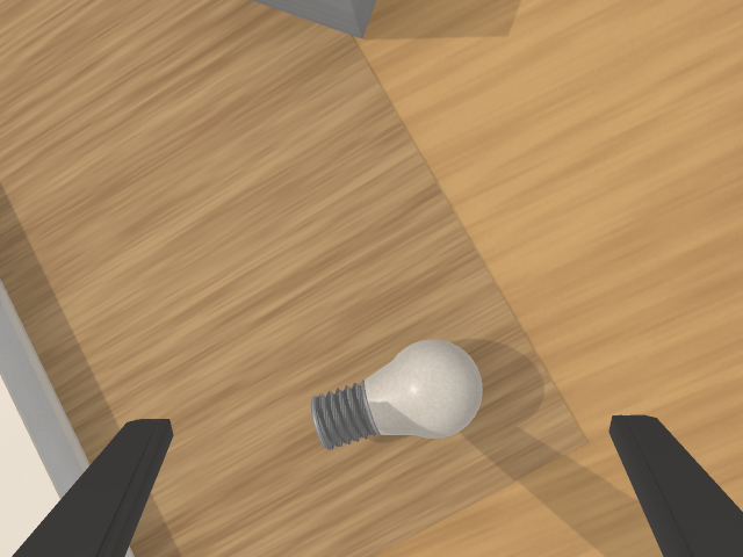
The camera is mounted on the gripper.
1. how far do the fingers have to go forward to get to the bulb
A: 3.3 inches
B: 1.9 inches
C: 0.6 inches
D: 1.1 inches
D
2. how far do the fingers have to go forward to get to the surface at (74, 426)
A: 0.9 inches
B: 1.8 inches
B
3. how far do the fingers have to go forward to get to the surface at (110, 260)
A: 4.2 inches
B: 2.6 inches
B
